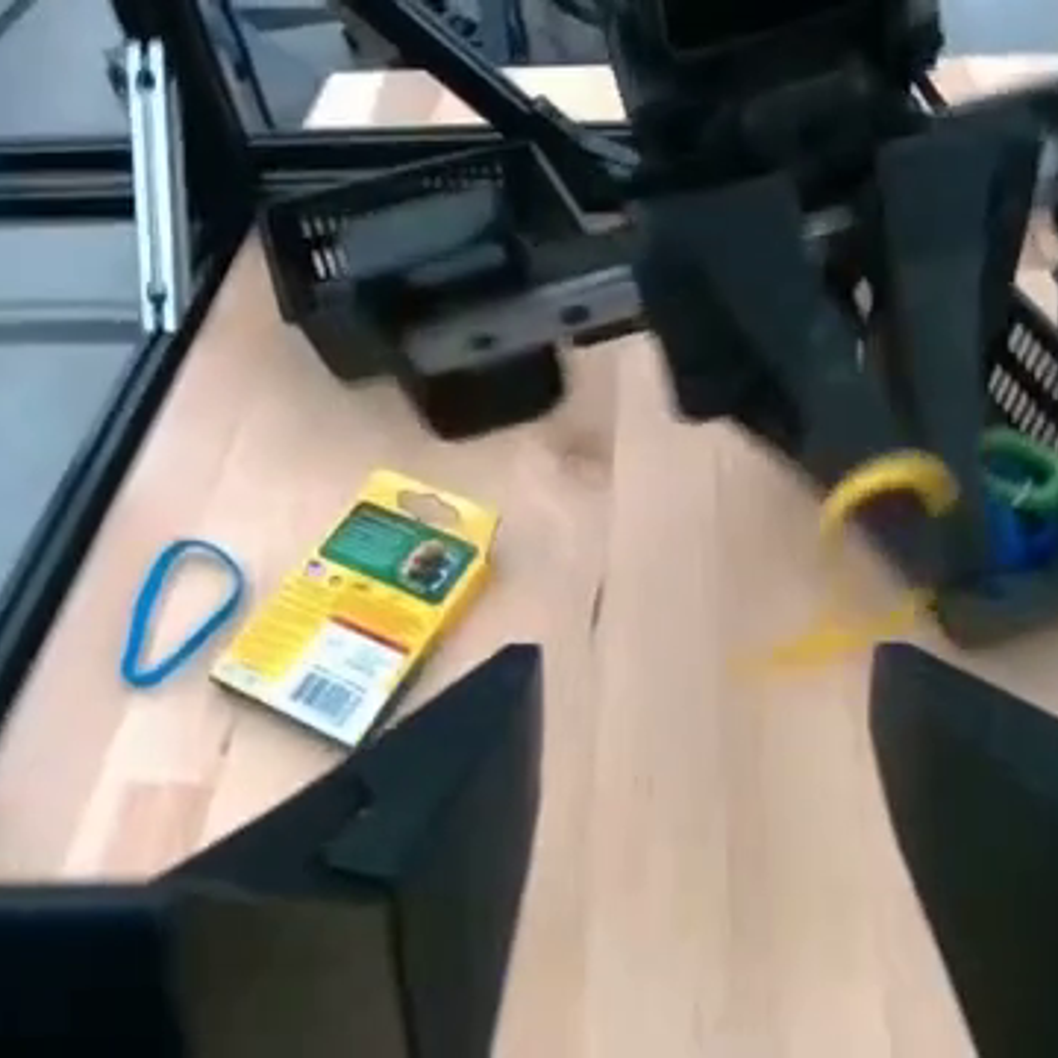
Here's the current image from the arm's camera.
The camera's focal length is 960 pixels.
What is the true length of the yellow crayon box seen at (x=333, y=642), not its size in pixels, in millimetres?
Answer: 113 millimetres
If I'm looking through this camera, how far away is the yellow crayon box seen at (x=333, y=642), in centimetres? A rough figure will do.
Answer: 38 centimetres
